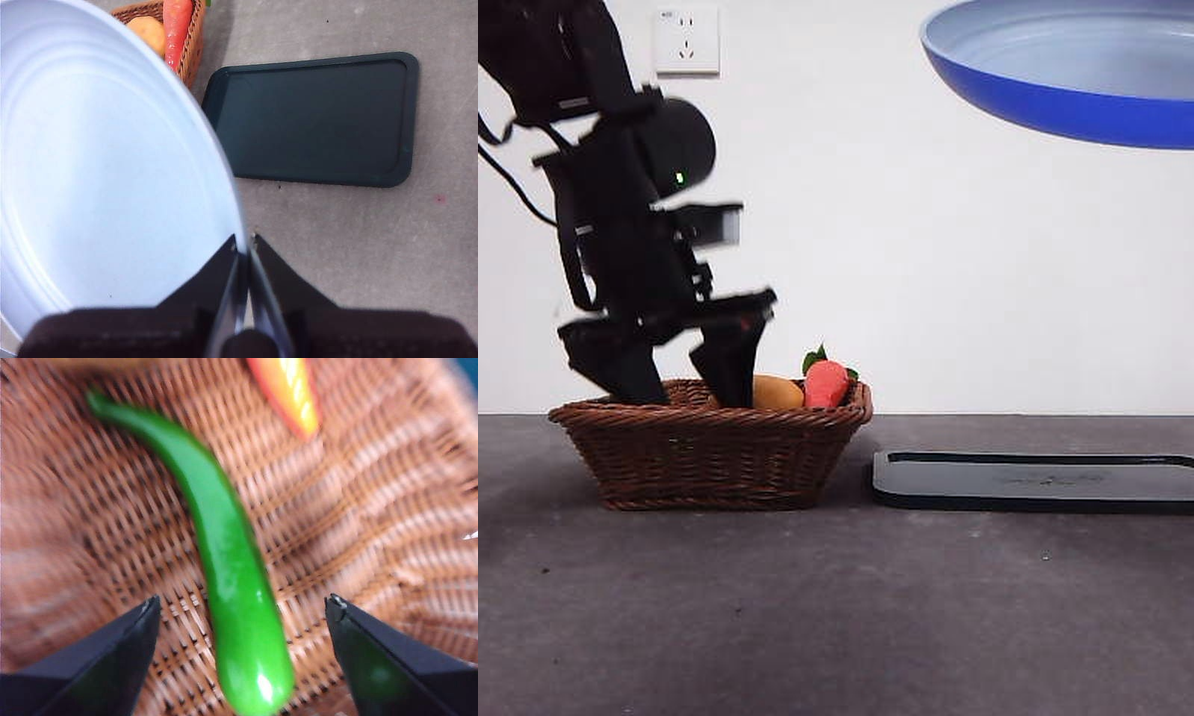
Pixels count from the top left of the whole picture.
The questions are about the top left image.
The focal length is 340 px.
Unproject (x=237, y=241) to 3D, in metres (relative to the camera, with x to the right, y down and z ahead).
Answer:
(-0.002, 0.022, 0.116)

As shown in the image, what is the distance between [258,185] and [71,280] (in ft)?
0.800

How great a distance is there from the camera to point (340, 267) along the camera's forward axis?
333mm

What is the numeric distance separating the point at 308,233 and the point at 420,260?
4.15 inches

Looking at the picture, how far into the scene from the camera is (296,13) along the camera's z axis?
486 millimetres

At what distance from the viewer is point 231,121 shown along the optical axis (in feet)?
1.485

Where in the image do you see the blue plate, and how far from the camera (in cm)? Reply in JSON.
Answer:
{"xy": [98, 172], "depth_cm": 17.2}

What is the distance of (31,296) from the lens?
0.196 meters

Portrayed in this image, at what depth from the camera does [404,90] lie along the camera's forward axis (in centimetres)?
37.3

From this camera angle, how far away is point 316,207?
365 mm

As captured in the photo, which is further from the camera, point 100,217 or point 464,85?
point 464,85

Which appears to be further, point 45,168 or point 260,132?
point 260,132

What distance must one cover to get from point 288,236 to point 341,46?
0.835 feet

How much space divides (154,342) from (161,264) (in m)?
0.118

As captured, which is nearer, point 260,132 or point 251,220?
point 251,220

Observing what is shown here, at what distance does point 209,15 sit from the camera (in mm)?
559

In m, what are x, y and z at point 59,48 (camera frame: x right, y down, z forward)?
(-0.085, -0.059, 0.154)

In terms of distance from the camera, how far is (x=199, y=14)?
46.9 cm
